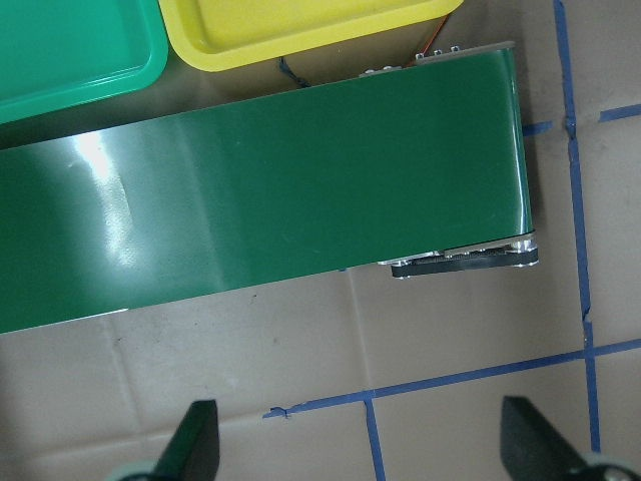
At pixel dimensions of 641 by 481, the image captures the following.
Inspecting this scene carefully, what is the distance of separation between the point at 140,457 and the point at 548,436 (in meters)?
0.494

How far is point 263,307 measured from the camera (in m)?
0.468

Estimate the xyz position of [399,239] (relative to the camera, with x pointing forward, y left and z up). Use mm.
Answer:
(385, -60, -2)

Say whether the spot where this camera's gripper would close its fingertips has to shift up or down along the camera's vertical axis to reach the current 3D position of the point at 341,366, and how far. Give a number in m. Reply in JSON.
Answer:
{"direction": "down", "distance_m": 0.074}

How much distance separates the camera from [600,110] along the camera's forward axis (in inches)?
17.27

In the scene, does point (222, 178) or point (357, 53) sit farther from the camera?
point (357, 53)

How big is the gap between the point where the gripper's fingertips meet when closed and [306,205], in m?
0.236

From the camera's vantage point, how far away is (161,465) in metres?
0.110

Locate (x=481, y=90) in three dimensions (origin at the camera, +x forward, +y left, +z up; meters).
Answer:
(0.363, -0.121, 0.115)

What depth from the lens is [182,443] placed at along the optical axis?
0.384 feet

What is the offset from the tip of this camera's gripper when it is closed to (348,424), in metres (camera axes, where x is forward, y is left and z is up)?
(0.336, -0.012, -0.140)

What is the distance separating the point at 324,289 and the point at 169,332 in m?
0.163

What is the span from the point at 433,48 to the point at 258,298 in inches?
11.41

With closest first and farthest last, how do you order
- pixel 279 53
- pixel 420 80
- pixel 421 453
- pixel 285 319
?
pixel 420 80
pixel 279 53
pixel 285 319
pixel 421 453

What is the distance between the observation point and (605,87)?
43.5cm

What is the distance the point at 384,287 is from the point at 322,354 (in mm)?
95

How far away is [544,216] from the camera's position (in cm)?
45.7

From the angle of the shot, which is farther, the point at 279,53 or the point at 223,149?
the point at 279,53

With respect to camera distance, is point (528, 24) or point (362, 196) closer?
point (362, 196)

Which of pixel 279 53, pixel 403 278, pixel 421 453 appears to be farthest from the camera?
pixel 421 453

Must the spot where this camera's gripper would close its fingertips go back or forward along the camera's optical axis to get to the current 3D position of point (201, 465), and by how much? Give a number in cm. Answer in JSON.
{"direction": "back", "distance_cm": 3.4}

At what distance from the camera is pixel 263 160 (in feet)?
1.216

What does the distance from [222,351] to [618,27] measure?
1.611ft

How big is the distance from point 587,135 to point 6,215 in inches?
20.47

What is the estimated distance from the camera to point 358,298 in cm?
46.9

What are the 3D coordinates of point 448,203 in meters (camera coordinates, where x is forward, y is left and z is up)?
(0.380, -0.100, 0.027)

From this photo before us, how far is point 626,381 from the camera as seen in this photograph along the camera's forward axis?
1.624ft
